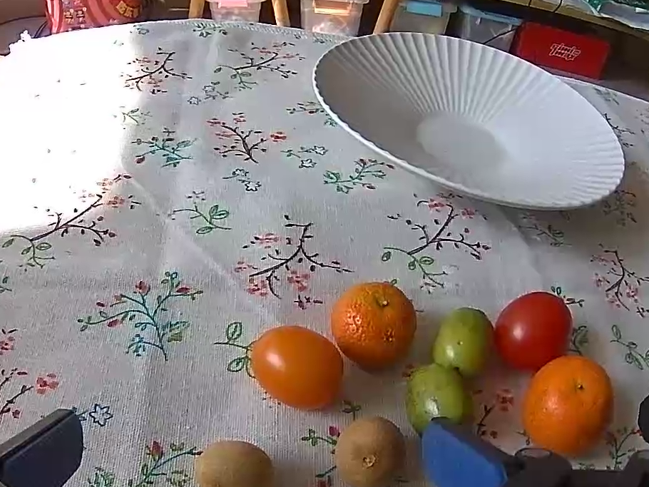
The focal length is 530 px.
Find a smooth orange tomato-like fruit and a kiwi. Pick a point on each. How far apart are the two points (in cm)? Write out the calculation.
Smooth orange tomato-like fruit: pixel (298, 366), depth ≈ 19.4 cm
Kiwi: pixel (231, 473), depth ≈ 17.1 cm
Offset across the image ≈ 4.1 cm
Depth offset = 19.4 - 17.1 = 2.3 cm
Straight-line distance = sqrt(offset across the image^2 + depth offset^2) = sqrt(4.1^2 + 2.3^2) = 4.7 cm
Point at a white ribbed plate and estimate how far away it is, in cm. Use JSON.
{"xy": [473, 118], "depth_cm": 34.1}
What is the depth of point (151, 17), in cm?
121.3
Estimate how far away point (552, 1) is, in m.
0.975
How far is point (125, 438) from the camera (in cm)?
19.6
